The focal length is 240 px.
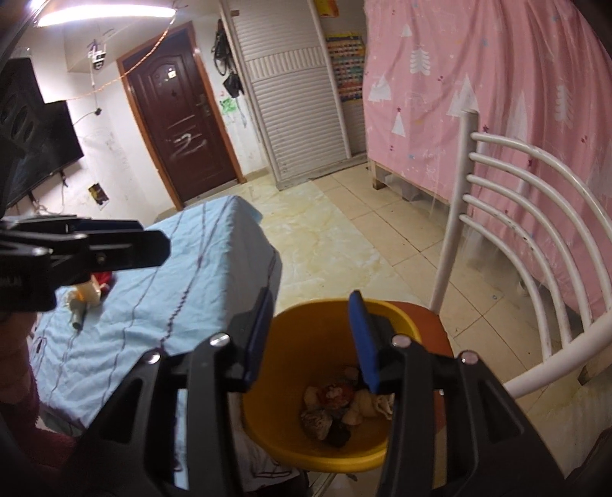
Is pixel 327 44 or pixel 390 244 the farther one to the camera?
pixel 327 44

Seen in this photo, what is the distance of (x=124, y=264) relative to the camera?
0.082 meters

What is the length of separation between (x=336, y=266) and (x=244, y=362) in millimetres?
1207

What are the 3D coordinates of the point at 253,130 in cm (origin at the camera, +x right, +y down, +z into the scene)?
(-60.8, -119.7, 229.4)

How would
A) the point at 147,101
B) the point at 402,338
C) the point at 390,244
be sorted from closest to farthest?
the point at 402,338 → the point at 390,244 → the point at 147,101

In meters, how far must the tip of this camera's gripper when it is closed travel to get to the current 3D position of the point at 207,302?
0.137

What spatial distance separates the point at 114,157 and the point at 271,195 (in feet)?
5.737

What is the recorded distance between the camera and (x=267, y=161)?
1969 mm

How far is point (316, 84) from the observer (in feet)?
5.554

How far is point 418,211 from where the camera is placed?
1.442 m

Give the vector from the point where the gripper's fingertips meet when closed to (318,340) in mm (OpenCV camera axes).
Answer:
(12, 124, 230)

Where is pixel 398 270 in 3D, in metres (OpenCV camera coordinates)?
(0.450, 0.150, 1.128)

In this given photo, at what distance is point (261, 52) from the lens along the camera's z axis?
1406mm

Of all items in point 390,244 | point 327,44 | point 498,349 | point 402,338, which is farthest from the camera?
point 327,44

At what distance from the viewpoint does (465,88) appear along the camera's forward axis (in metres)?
0.721

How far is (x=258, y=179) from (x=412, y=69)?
195.6 centimetres

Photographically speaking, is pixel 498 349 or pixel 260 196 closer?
pixel 498 349

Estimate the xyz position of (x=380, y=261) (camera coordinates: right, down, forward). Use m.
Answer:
(0.377, 0.107, 1.210)

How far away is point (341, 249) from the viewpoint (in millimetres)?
1353

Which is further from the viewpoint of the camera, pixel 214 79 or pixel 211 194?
pixel 211 194

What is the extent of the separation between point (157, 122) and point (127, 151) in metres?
0.469

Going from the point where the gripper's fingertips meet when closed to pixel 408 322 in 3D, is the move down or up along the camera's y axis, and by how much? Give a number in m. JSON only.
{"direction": "down", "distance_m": 0.063}

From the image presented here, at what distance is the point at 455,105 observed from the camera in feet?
2.667

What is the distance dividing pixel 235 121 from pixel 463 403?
264.7 cm

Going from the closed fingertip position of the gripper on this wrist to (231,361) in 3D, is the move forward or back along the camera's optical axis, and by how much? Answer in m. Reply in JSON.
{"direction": "back", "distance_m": 0.060}

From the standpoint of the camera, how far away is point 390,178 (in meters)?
1.667

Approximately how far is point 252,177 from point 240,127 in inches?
23.63
